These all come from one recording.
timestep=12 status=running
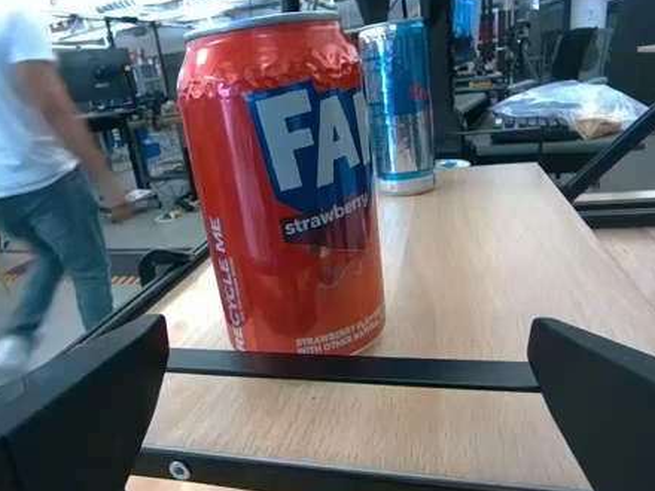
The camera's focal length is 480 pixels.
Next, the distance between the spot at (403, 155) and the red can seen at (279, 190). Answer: 0.270 meters
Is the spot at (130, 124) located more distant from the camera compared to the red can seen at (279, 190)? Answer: yep
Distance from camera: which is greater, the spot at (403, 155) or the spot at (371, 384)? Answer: the spot at (403, 155)
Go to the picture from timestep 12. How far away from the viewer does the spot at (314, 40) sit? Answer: 0.149 meters
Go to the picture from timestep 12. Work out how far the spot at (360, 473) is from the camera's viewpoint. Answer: 0.137 meters
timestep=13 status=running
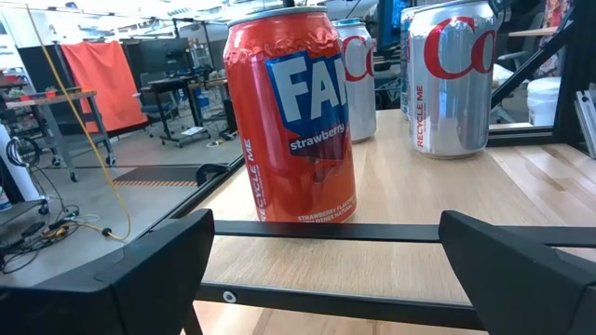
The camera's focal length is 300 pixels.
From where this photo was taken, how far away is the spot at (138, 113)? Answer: 5.409 meters
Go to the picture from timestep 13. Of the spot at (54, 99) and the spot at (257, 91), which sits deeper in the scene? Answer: the spot at (54, 99)
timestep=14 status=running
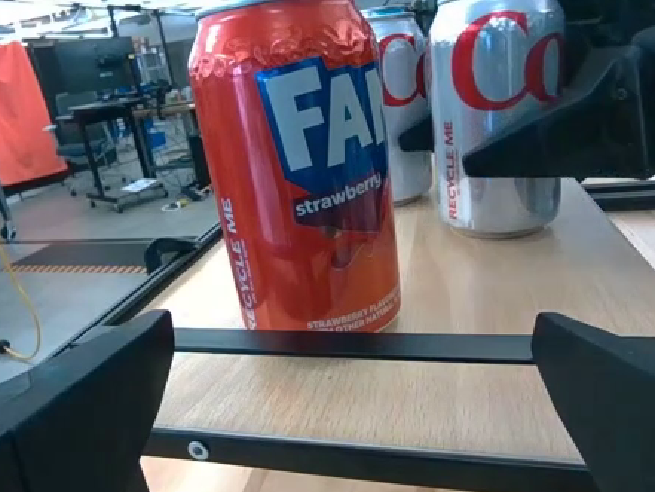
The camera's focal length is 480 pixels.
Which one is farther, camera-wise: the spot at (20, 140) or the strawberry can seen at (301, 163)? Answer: the spot at (20, 140)
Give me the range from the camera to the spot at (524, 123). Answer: 0.228 meters
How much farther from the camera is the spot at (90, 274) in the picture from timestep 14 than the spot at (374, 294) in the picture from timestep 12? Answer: 2.962 meters
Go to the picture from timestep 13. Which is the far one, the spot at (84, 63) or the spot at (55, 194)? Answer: the spot at (84, 63)
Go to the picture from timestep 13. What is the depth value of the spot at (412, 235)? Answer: 0.156 meters
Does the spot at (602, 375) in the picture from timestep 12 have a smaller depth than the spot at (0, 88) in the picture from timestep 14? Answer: yep
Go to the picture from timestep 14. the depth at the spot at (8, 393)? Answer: 0.065 meters
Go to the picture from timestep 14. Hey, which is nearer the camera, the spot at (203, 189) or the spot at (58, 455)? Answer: the spot at (58, 455)
